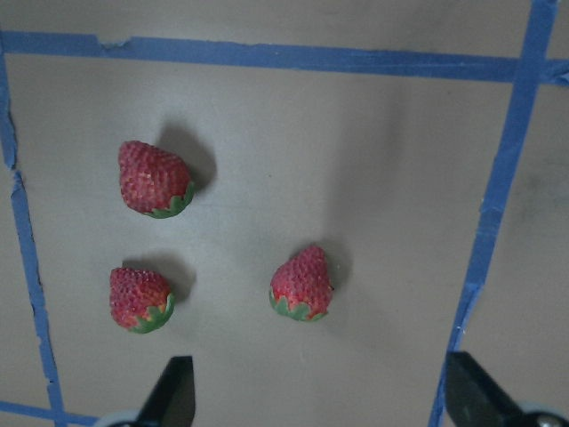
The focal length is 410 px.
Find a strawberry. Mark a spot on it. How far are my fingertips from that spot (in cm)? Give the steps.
Where the fingertips would meet: pixel (317, 363), depth: about 16.0 cm
Strawberry: pixel (156, 186), depth: about 17.9 cm
Forward = object depth - fingertip depth = 17.9 - 16.0 = 1.9 cm
Right of the fingertips: about -6.8 cm
Down from the fingertips: about -7.0 cm
Straight-line distance = sqrt(forward^2 + right^2 + down^2) = sqrt(1.9^2 + (-6.8)^2 + (-7.0)^2) = 9.9 cm
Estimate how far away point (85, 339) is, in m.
0.252
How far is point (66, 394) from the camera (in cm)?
27.1
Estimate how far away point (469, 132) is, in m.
0.181
